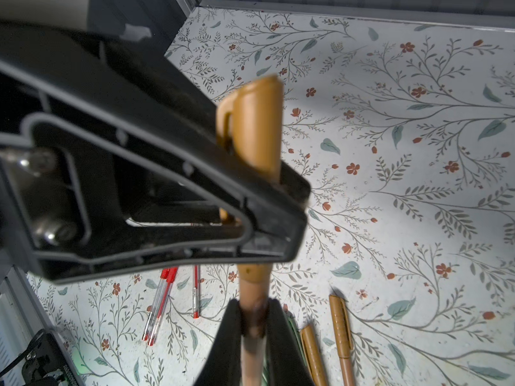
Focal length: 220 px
Check whether the gold-brown pen seen at 336,302 lies right of the TCP. (Y/N) Answer: Y
What forward distance along the gripper's axis separates the fingertips from the gold-brown pen seen at 336,302? Report lengths in inches. A rough figure will do. Tell me briefly. Answer: Approx. 4 inches.
